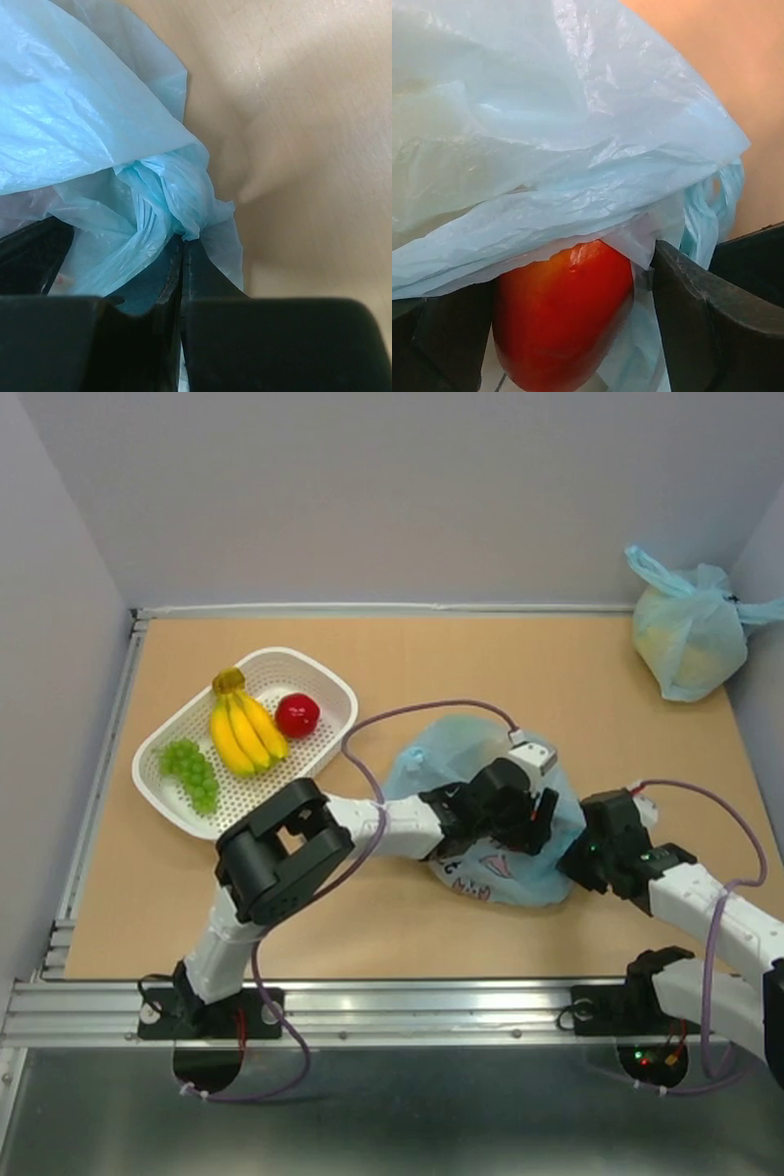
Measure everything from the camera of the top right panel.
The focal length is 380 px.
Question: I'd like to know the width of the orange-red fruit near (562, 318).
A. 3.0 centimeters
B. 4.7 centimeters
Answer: B.

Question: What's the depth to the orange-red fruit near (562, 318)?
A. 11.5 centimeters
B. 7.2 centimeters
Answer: A.

